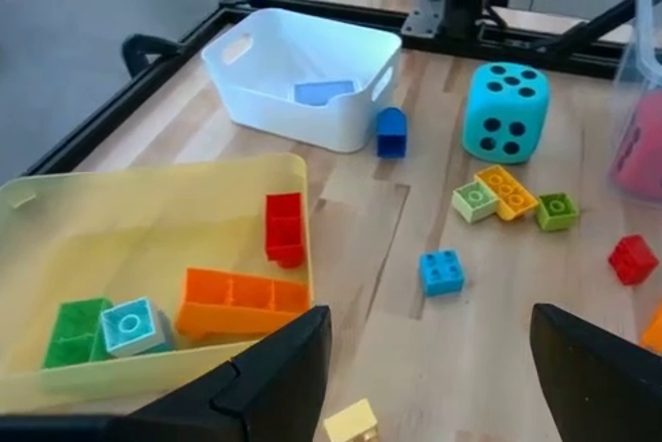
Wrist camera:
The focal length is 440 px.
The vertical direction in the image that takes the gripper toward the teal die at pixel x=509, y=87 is up.
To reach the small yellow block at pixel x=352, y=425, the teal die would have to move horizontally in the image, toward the left.
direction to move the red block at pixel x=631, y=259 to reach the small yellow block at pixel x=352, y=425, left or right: left
